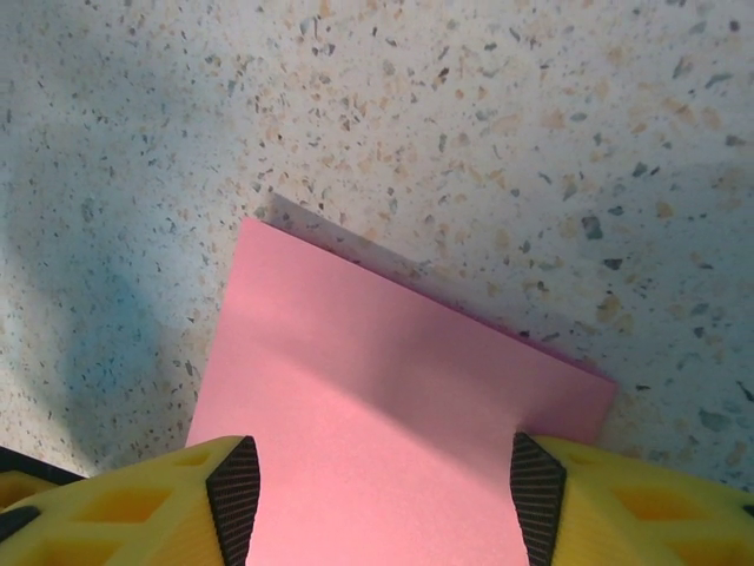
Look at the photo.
measured fingertip distance to the pink paper near [383, 403]:
0.8 in.
